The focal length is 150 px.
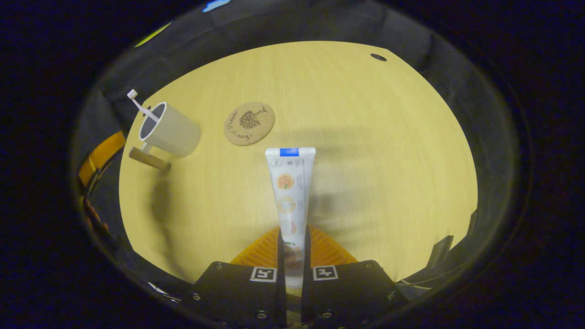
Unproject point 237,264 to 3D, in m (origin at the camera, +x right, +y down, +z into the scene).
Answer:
(-0.038, 0.075, 0.075)

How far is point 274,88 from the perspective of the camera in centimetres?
24.2

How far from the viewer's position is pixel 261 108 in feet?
0.75

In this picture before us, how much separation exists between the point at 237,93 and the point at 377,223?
36.2cm

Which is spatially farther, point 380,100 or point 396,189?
point 380,100

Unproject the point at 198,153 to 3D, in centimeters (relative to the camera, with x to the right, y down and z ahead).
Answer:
(-17.3, -3.0, 22.5)

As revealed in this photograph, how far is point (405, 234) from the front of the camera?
0.15 meters

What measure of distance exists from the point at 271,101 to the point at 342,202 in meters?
0.22

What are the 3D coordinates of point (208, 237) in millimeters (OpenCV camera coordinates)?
(-140, 131, 187)

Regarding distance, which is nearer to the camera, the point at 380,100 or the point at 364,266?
the point at 364,266

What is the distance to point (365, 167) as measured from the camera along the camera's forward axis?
18.7cm

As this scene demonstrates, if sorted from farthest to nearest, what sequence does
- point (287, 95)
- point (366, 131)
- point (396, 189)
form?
point (287, 95) → point (366, 131) → point (396, 189)

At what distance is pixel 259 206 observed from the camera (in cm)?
19.1

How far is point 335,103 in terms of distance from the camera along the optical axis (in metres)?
0.22

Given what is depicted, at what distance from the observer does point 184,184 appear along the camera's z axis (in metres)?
0.21

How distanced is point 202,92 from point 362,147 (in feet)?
1.30

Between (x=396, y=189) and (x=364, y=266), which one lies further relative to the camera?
(x=396, y=189)

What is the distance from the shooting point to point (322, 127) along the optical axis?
210 mm

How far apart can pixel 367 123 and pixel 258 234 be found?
0.820 ft

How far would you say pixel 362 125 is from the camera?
0.20 m

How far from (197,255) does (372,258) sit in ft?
0.97

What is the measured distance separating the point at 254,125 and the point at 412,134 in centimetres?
27.3

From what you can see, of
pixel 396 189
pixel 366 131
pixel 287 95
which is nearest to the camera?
pixel 396 189
